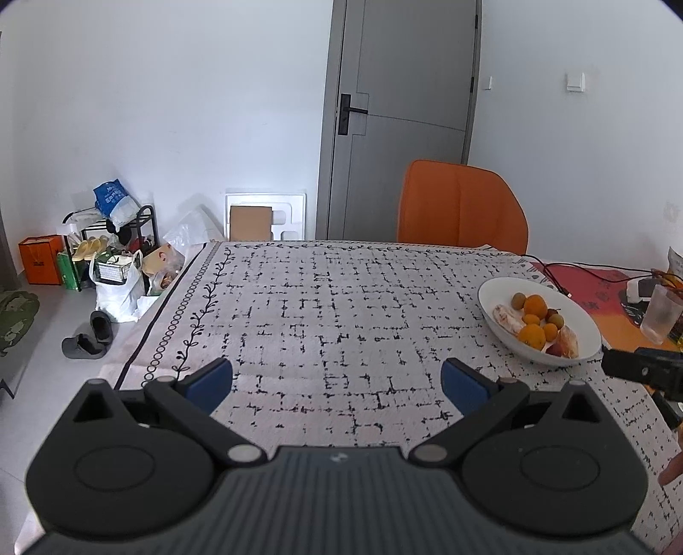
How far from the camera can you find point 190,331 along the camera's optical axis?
0.346 m

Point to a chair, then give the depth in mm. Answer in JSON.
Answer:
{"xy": [461, 209], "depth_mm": 913}

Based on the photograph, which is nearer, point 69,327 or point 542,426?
point 542,426

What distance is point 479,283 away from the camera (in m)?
0.515

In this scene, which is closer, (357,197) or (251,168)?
(251,168)

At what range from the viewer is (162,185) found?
5.277 feet

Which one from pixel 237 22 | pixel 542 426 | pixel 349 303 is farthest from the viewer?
pixel 237 22

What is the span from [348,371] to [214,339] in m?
0.154

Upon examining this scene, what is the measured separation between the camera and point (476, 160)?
1.633 metres

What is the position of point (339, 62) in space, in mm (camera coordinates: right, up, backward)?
(4, 1190, -1390)

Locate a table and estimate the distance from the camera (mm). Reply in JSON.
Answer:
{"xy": [342, 308], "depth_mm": 418}

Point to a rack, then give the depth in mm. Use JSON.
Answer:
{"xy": [107, 239], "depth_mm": 1545}

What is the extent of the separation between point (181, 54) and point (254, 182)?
91.0cm

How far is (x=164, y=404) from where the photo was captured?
0.073 meters

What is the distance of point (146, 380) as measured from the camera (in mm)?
271

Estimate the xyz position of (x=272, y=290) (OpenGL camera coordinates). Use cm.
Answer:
(-9.5, -0.8, -44.5)

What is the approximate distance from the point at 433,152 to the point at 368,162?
399mm

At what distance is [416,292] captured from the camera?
0.470 meters

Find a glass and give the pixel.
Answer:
(662, 314)

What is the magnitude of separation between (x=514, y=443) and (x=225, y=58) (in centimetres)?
189.3

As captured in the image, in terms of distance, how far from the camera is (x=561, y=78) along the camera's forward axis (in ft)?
2.776

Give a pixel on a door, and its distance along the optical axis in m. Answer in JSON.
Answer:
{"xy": [406, 120], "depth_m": 1.590}
